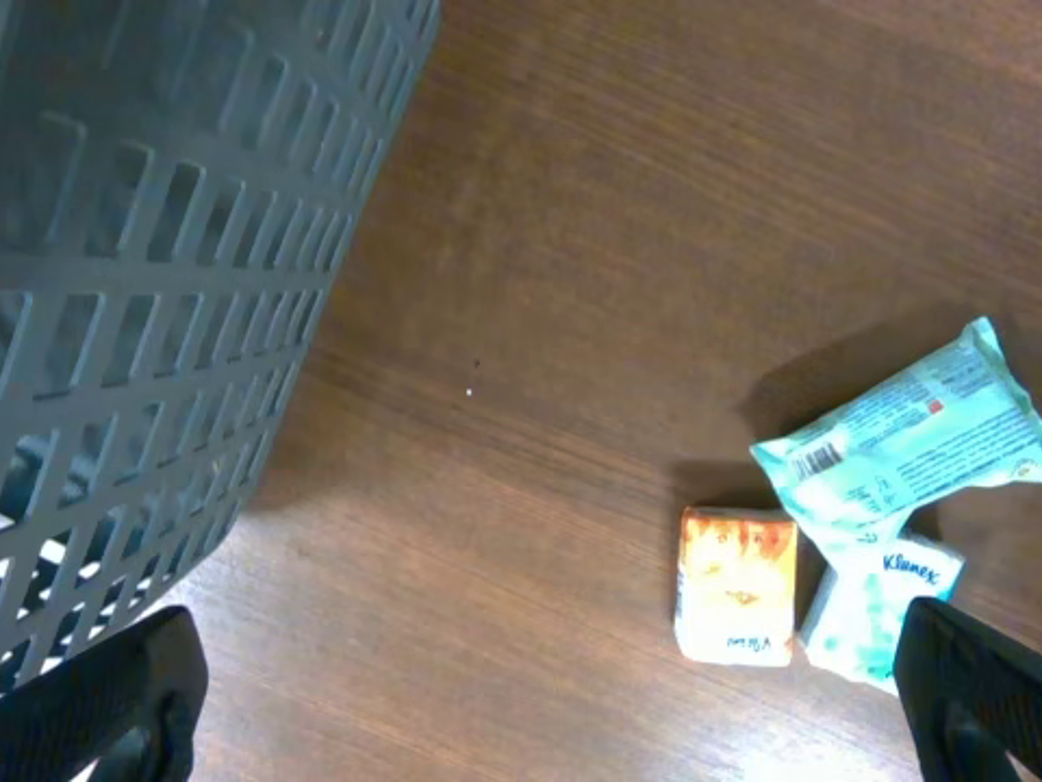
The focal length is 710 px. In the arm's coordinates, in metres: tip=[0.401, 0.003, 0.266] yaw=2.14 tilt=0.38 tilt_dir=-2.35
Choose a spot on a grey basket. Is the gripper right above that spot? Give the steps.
Grey basket: at (122, 150)
Where the gripper would land: (601, 414)
Error right in the picture ~ -0.108 m
Error up in the picture ~ 0.083 m
Picture right, in the arm's axes = (cos(yaw), sin(yaw)) = (cos(2.14), sin(2.14)) = (-0.539, 0.842)
Picture up, in the arm's axes = (-sin(yaw), cos(yaw)) = (-0.842, -0.539)
Move = error right * picture right + error up * picture up = -0.108 * (-0.539, 0.842) + 0.083 * (-0.842, -0.539) = (-0.012, -0.136) m
Goal = tip + move = (0.401, 0.003) + (-0.012, -0.136) = (0.389, -0.133) m
Length of the move = sqrt((-0.012)**2 + (-0.136)**2) = 0.137 m
Lined up (within 0.02 m)? 0.137 >= 0.02, so no
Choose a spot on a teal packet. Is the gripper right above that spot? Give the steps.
Teal packet: at (941, 433)
Where the gripper would land: (601, 414)
Error right in the picture ~ 0.156 m
Error up in the picture ~ -0.001 m
Picture right, in the arm's axes = (cos(yaw), sin(yaw)) = (cos(2.14), sin(2.14)) = (-0.539, 0.842)
Picture up, in the arm's axes = (-sin(yaw), cos(yaw)) = (-0.842, -0.539)
Move = error right * picture right + error up * picture up = 0.156 * (-0.539, 0.842) + (-0.001) * (-0.842, -0.539) = (-0.083, 0.132) m
Goal = tip + move = (0.401, 0.003) + (-0.083, 0.132) = (0.318, 0.135) m
Length of the move = sqrt((-0.083)**2 + 0.132**2) = 0.156 m
Lined up (within 0.02 m)? 0.156 >= 0.02, so no
